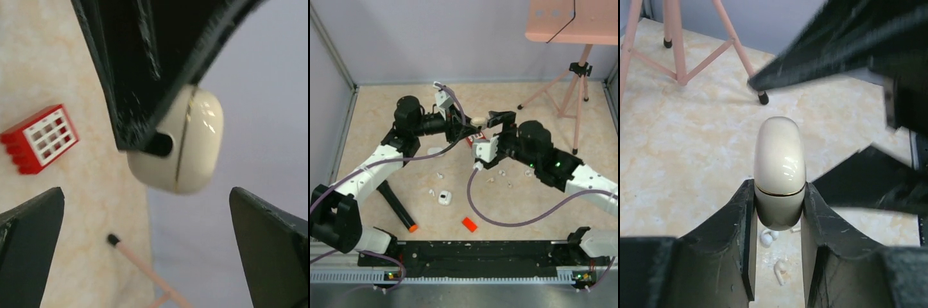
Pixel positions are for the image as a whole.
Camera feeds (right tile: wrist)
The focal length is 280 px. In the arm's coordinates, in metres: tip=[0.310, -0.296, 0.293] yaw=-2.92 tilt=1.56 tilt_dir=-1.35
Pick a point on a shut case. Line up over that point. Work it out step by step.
Shut case: pixel (778, 176)
Where the gripper would land: (779, 189)
Gap right in the image: about -0.005 m
Gap up in the image: about -0.016 m, after correcting for the viewing angle (in raw pixels, the point is above the landing spot)
Image right, in the arm's axes = (cos(yaw), sin(yaw)) = (cos(-2.92), sin(-2.92)) = (-0.976, -0.220)
Image up, in the arm's axes = (-sin(yaw), cos(yaw)) = (0.220, -0.976)
Move = gap right * image right + gap up * image up = -0.005 * (-0.976, -0.220) + (-0.016) * (0.220, -0.976) = (0.001, 0.017) m
New position = tip + move = (0.310, -0.296) + (0.001, 0.017) = (0.311, -0.279) m
Length of the move = sqrt(0.001^2 + 0.017^2) = 0.017 m
Lined up already (within 0.02 m)? 0.017 < 0.02, so yes
